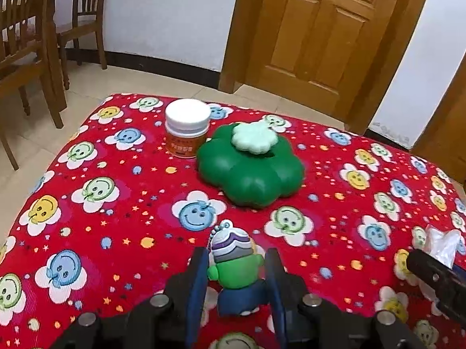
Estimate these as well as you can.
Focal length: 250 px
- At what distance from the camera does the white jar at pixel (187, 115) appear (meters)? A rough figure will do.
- 0.20 m
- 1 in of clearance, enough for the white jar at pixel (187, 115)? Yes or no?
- no
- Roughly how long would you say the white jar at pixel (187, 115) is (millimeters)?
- 55 mm
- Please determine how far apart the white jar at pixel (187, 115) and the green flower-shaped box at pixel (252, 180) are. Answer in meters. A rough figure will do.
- 0.08 m
